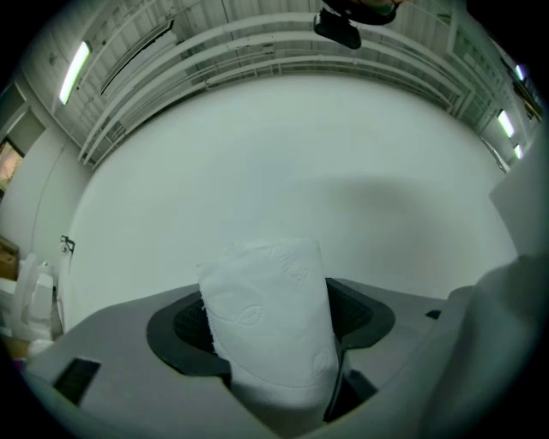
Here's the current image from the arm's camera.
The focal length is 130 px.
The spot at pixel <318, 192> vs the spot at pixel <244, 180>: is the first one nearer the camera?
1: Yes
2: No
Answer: 1
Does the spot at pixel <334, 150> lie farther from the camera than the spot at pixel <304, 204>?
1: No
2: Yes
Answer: 2
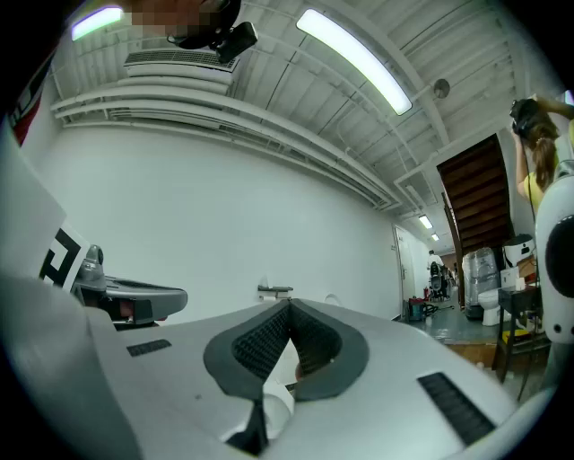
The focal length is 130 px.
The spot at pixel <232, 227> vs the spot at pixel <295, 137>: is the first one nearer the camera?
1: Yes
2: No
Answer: 1
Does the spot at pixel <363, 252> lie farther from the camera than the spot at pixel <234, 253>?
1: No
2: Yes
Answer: 2
